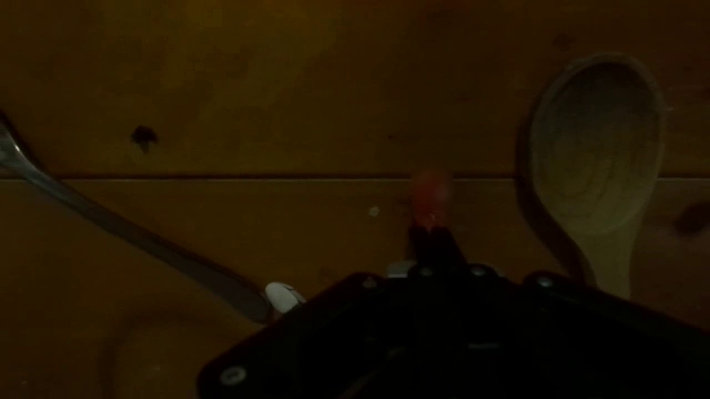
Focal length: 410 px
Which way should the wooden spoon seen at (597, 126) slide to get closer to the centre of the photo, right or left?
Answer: Left.
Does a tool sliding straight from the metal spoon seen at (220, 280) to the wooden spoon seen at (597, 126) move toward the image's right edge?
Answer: Yes.
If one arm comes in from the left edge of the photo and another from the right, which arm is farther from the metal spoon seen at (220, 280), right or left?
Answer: Right.
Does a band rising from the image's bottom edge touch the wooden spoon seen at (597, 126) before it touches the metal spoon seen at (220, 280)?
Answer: No.
